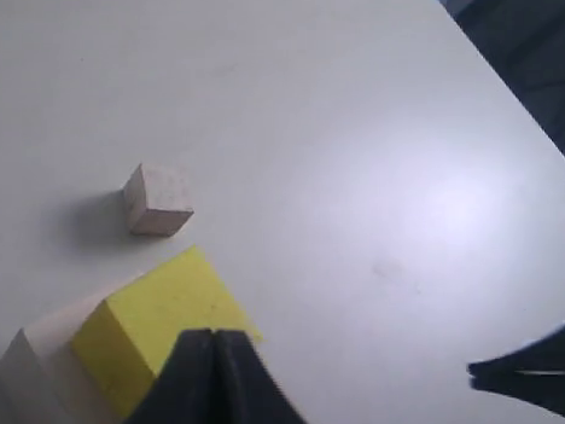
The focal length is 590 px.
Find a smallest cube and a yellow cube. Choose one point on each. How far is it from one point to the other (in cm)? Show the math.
Smallest cube: at (157, 201), depth ≈ 42.5 cm
Yellow cube: at (161, 321), depth ≈ 27.2 cm
Difference in the image plane ≈ 6.1 cm
Depth difference = 42.5 - 27.2 = 15.3 cm
Total distance = sqrt(difference in the image plane^2 + depth difference^2) = sqrt(6.1^2 + 15.3^2) = 16.5 cm
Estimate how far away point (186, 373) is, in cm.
9.5
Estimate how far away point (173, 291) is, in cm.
28.1
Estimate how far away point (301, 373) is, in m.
0.459
